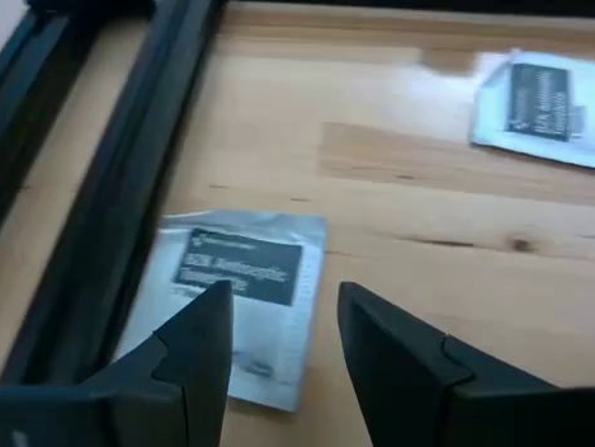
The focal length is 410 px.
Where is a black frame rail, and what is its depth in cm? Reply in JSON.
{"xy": [105, 217], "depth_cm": 13.1}
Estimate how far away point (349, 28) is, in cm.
18.6
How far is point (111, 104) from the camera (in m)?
0.170
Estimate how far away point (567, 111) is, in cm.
15.6
